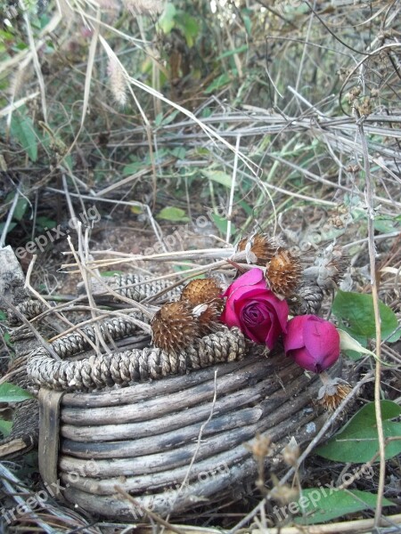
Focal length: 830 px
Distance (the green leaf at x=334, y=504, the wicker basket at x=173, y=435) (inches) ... 4
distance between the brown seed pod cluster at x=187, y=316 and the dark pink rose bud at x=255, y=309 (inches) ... 2
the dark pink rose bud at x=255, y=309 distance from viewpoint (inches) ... 21
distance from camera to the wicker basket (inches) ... 21
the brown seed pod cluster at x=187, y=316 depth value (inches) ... 21
